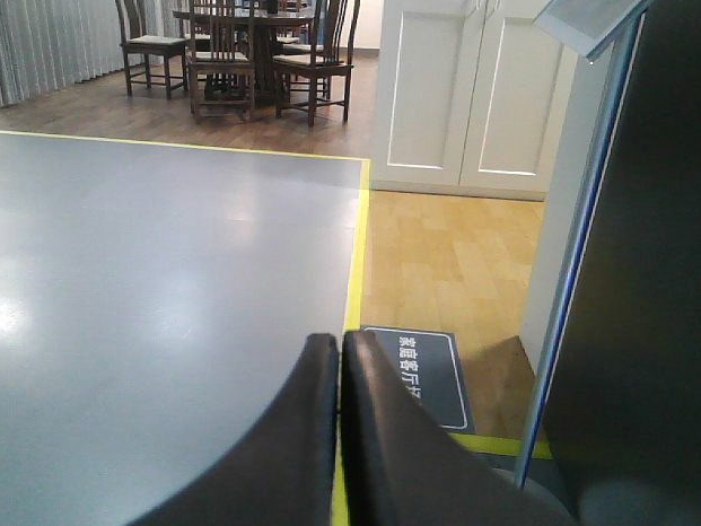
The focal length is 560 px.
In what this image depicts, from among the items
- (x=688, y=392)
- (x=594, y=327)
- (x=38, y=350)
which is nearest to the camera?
(x=688, y=392)

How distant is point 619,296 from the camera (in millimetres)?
1021

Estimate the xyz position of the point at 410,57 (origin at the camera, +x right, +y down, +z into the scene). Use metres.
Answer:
(0.294, -1.012, 2.684)

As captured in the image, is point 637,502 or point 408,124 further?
point 408,124

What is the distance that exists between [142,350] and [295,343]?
44.7 cm

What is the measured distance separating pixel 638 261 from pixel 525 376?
0.735m

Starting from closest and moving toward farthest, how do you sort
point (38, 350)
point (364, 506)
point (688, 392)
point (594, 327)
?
point (364, 506), point (688, 392), point (594, 327), point (38, 350)

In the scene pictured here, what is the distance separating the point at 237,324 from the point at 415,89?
5.283 feet

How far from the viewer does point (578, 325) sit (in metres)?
1.209

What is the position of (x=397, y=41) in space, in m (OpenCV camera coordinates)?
(0.231, -1.080, 2.658)

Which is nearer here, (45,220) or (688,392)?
(688,392)

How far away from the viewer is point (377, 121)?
285.4 centimetres

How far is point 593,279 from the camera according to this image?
1.136m

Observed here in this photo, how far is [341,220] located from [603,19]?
76.80 inches

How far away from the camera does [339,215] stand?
102.60 inches

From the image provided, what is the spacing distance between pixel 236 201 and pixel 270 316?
1043 millimetres

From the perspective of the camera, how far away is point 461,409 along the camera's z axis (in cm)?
147.3

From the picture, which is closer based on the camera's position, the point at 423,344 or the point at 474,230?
the point at 423,344

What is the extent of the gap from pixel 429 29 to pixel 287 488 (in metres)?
2.813

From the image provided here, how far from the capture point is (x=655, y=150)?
0.921 meters

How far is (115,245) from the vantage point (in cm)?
224.5

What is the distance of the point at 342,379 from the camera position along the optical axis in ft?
0.337

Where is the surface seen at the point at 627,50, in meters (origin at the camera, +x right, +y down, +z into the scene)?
(0.349, -0.269, 0.699)
